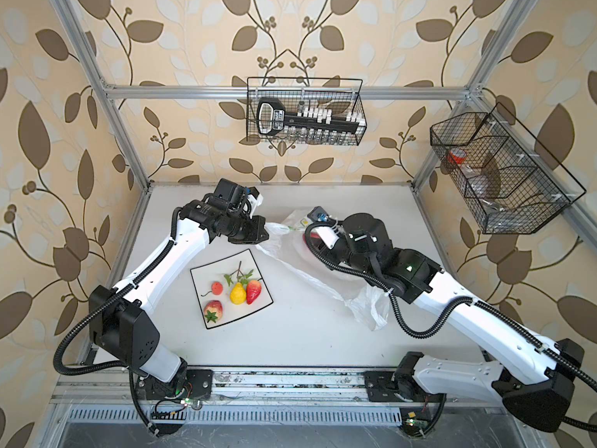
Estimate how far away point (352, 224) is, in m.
0.52
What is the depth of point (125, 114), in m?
1.03
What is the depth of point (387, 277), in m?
0.49
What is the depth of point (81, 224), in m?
0.86
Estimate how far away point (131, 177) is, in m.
1.19
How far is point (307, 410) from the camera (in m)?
0.72
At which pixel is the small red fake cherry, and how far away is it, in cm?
(217, 288), 90.0 cm
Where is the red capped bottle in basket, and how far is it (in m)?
(456, 155), 0.892 m
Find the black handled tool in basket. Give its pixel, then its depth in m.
(272, 117), 0.857 m
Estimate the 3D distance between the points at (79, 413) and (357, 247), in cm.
79.7
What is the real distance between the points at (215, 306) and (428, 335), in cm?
57.1
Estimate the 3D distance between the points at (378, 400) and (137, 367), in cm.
61.1
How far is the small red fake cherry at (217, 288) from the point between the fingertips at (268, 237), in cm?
25.6
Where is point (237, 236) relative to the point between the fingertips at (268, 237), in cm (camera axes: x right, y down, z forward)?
-7.5, -1.2, -10.7
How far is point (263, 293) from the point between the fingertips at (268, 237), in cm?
22.2
